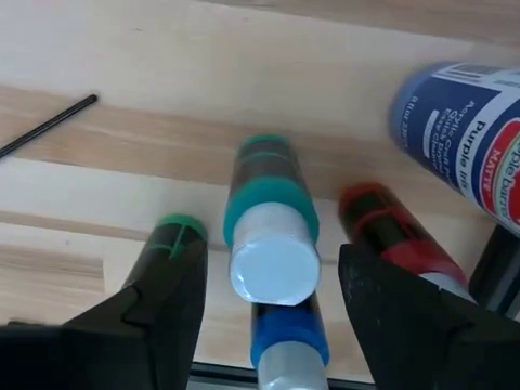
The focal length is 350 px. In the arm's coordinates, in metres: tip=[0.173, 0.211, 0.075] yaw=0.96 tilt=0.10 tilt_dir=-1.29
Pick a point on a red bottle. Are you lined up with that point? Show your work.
Red bottle: at (388, 221)
Going straight down, the gripper lands at: (277, 256)
Offset right in the image ≈ 0.050 m
Offset up in the image ≈ -0.012 m (measured parallel to the ground, though from here the point appears above the landing spot)
Image right, in the arm's axes = (cos(yaw), sin(yaw)) = (cos(0.96), sin(0.96)) = (0.574, 0.819)
Image up, in the arm's axes = (-sin(yaw), cos(yaw)) = (-0.819, 0.574)
Move = offset right × image right + offset up × image up = 0.050 × (0.574, 0.819) + (-0.012) × (-0.819, 0.574) = (0.039, 0.034) m
Target = tip + move = (0.173, 0.211) + (0.039, 0.034) = (0.212, 0.245) m
Length of the move = √(0.039² + 0.034²) = 0.052 m
Lined up (within 0.02 m)? 0.052 ≥ 0.02, so no
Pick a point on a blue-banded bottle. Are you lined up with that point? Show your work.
Blue-banded bottle: at (290, 336)
Going straight down, the gripper lands at: (277, 256)
Offset right in the image ≈ 0.008 m
Offset up in the image ≈ -0.049 m
Image right, in the arm's axes = (cos(yaw), sin(yaw)) = (cos(0.96), sin(0.96)) = (0.574, 0.819)
Image up, in the arm's axes = (-sin(yaw), cos(yaw)) = (-0.819, 0.574)
Move = offset right × image right + offset up × image up = 0.008 × (0.574, 0.819) + (-0.049) × (-0.819, 0.574) = (0.045, -0.022) m
Target = tip + move = (0.173, 0.211) + (0.045, -0.022) = (0.218, 0.189) m
Length of the move = √(0.045² + (-0.022)²) = 0.050 m
Lined up (within 0.02 m)? 0.050 ≥ 0.02, so no
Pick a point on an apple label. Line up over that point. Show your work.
Apple label: at (502, 141)
Going straight down, the gripper lands at: (277, 256)
Offset right in the image ≈ 0.062 m
Offset up in the image ≈ 0.036 m
Image right, in the arm's axes = (cos(yaw), sin(yaw)) = (cos(0.96), sin(0.96)) = (0.574, 0.819)
Image up, in the arm's axes = (-sin(yaw), cos(yaw)) = (-0.819, 0.574)
Move = offset right × image right + offset up × image up = 0.062 × (0.574, 0.819) + 0.036 × (-0.819, 0.574) = (0.006, 0.071) m
Target = tip + move = (0.173, 0.211) + (0.006, 0.071) = (0.179, 0.282) m
Length of the move = √(0.006² + 0.071²) = 0.071 m
Lined up to begin with (within 0.02 m)? 0.071 ≥ 0.02, so no
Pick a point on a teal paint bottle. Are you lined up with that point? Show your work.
Teal paint bottle: at (268, 221)
Going straight down, the gripper lands at: (277, 256)
Offset right in the image ≈ -0.004 m
Offset up in the image ≈ 0.012 m
Image right, in the arm's axes = (cos(yaw), sin(yaw)) = (cos(0.96), sin(0.96)) = (0.574, 0.819)
Image up, in the arm's axes = (-sin(yaw), cos(yaw)) = (-0.819, 0.574)
Move = offset right × image right + offset up × image up = -0.004 × (0.574, 0.819) + 0.012 × (-0.819, 0.574) = (-0.012, 0.004) m
Target = tip + move = (0.173, 0.211) + (-0.012, 0.004) = (0.161, 0.215) m
Length of the move = √((-0.012)² + 0.004²) = 0.013 m
Lined up (within 0.02 m)? 0.013 < 0.02, so yes
